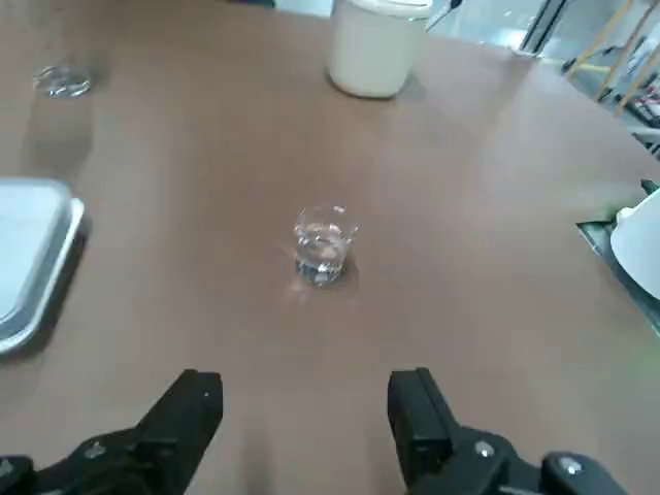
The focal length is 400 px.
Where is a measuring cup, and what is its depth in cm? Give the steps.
Pixel: (324, 243)
Edges: (293, 235), (348, 251)
Size in pixels = √((348 − 293)² + (251 − 235)²) = 57 px
True size ≈ 5.5 cm
Distance = focal length × true size / size in pixels = 400 × 5.5 / 57 = 38.6 cm
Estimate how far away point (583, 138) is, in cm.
68.1
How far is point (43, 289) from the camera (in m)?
0.29
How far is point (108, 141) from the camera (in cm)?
43.8
